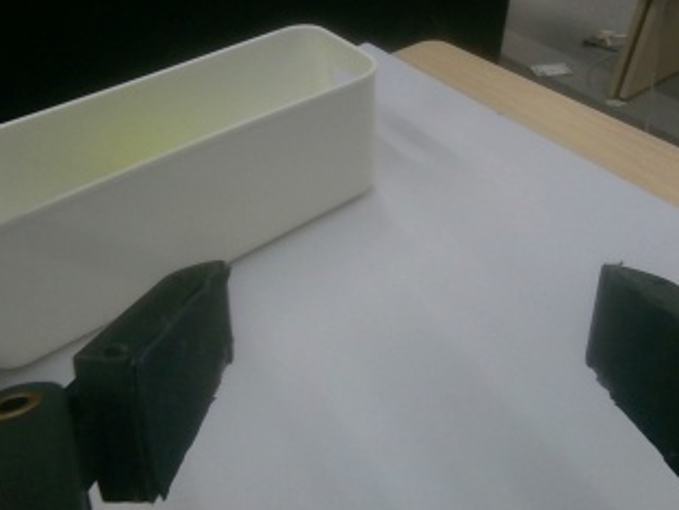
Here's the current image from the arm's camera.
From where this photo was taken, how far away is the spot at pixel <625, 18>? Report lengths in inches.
around 78.2 in
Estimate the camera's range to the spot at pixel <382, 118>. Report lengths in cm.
around 42.1 cm
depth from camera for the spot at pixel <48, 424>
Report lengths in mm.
around 58 mm
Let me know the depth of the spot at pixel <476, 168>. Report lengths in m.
around 0.363 m
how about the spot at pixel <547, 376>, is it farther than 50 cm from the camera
no
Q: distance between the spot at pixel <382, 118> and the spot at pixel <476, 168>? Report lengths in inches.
around 4.1 in
